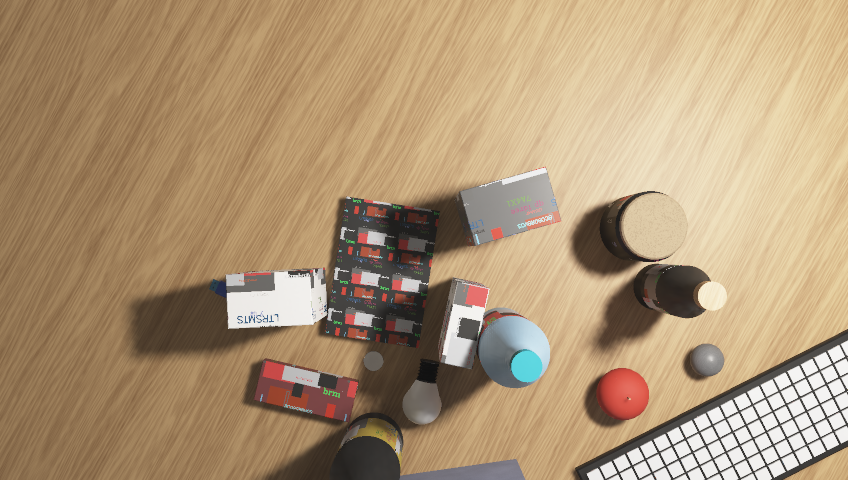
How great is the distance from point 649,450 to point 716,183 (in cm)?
35.1

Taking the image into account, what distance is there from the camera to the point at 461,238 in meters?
1.197

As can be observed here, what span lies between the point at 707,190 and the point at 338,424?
560 mm

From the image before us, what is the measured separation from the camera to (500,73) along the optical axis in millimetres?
1199

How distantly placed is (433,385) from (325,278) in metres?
0.194

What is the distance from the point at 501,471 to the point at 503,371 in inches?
8.80

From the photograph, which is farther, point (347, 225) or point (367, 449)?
point (347, 225)

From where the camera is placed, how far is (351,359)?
119.6cm

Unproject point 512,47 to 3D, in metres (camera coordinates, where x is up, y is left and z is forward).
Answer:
(0.248, -0.114, 1.199)

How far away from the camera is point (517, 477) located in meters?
1.102

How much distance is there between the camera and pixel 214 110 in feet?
3.933

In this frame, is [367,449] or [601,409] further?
[601,409]

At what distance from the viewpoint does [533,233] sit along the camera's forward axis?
119.7 centimetres

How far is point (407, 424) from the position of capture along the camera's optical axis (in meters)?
1.195

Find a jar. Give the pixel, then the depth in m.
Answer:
(644, 227), 1.074 m

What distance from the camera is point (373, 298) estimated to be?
1.180 m

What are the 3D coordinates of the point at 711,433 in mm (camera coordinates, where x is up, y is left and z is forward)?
(-244, -363, 1178)
